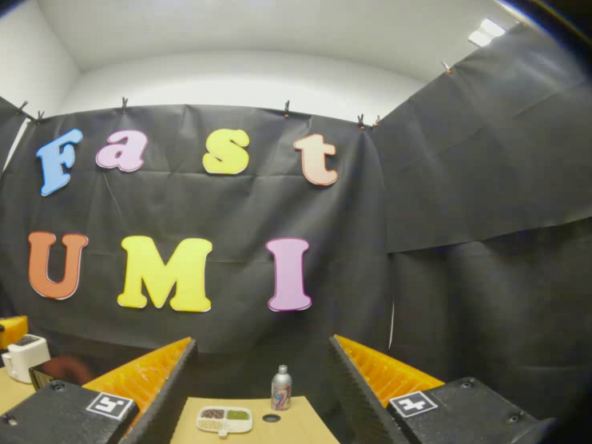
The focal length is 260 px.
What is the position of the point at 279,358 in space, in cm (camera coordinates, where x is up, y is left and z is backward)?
(-56.2, 4.5, -81.6)

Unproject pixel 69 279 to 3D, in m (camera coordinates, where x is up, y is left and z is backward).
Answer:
(-0.224, 0.824, -0.642)

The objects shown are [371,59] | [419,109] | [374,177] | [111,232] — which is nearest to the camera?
[111,232]

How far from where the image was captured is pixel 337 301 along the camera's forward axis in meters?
0.925

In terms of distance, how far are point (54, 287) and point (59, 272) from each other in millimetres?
69

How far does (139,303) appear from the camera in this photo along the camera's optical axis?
0.727m

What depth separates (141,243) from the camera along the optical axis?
2.610 ft

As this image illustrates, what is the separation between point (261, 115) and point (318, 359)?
119.9 centimetres

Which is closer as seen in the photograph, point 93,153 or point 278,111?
point 93,153

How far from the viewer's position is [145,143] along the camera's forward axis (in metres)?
0.899

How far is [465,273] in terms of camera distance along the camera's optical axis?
2.173ft

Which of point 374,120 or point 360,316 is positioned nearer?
point 360,316

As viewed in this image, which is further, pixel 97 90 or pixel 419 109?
pixel 97 90

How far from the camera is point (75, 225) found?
2.331ft

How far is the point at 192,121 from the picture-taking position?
99.4 centimetres

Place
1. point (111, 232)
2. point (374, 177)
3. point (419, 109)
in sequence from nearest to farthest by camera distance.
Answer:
point (111, 232)
point (419, 109)
point (374, 177)

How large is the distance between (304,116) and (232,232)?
0.718 meters

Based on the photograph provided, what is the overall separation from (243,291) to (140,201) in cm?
54.7

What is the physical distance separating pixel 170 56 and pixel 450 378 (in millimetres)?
2681

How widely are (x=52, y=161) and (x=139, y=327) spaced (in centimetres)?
88.7

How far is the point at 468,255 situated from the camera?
2.172 feet

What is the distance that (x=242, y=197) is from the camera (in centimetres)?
95.9

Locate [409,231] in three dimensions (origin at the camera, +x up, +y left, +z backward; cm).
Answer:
(-3.2, -43.8, -91.7)
